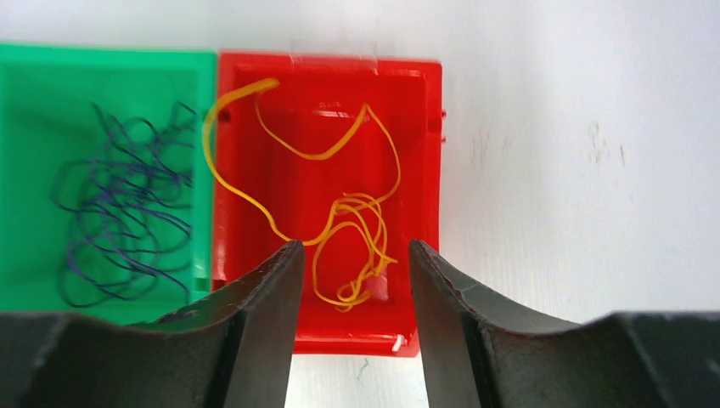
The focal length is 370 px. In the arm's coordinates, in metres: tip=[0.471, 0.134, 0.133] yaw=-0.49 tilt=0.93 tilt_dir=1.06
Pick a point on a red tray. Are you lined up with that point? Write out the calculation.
Red tray: at (311, 106)
Spot straight below the gripper: (350, 234)
Error right in the picture ~ -0.028 m
Error up in the picture ~ 0.091 m
Picture right, in the arm's axes = (cos(yaw), sin(yaw)) = (cos(-0.49), sin(-0.49)) = (0.882, -0.471)
Picture up, in the arm's axes = (-sin(yaw), cos(yaw)) = (0.471, 0.882)
Move = error right * picture right + error up * picture up = -0.028 * (0.882, -0.471) + 0.091 * (0.471, 0.882) = (0.018, 0.093) m
New position = tip + move = (0.471, 0.134) + (0.018, 0.093) = (0.489, 0.227) m
Length of the move = sqrt(0.018**2 + 0.093**2) = 0.095 m
Lined up (within 0.02 m)? 0.095 >= 0.02, so no
